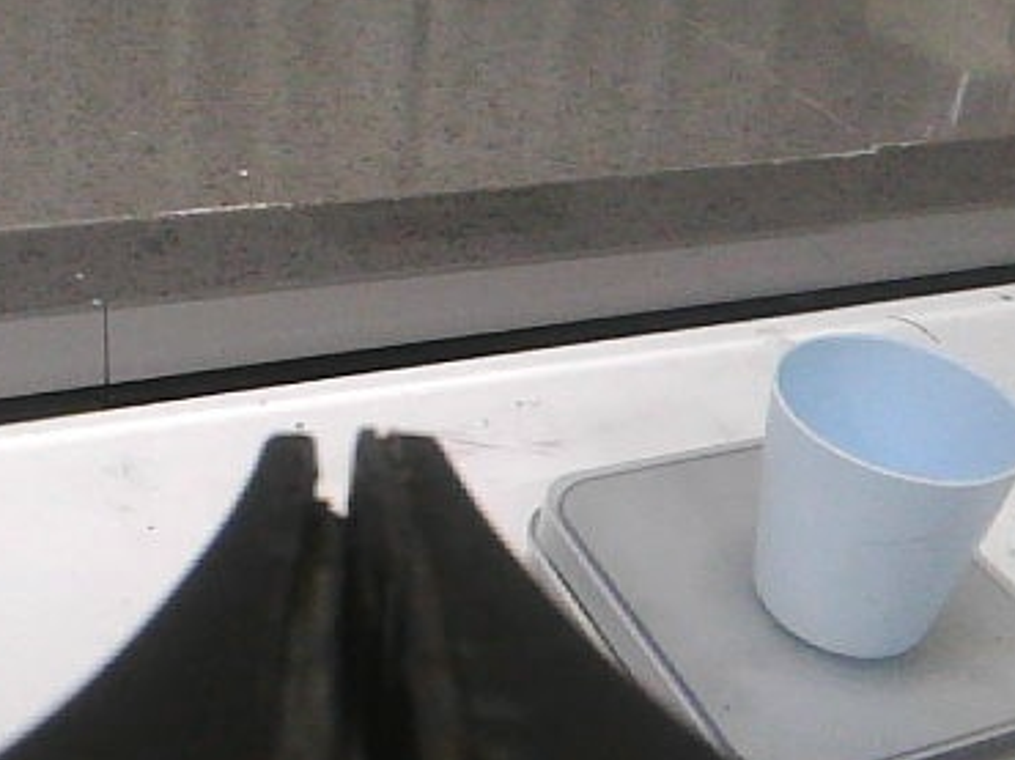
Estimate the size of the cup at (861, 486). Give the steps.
Real size ≈ 10.2 cm
Edges: (786, 626), (935, 351)
Apparent size = √((935 - 786)² + (626 - 351)²) = 313 px
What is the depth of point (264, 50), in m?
0.72
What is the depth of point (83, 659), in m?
0.47
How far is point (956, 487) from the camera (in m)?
0.39
